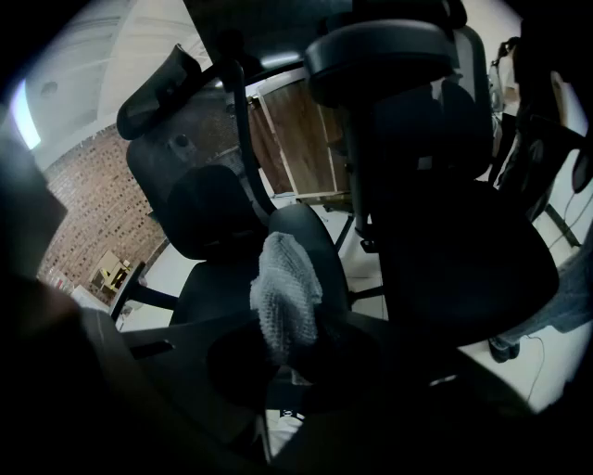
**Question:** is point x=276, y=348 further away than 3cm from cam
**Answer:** yes

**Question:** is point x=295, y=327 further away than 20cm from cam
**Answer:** no

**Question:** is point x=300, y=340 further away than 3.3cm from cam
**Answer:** yes

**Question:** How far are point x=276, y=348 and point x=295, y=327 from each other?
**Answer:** They're about 1.6cm apart.

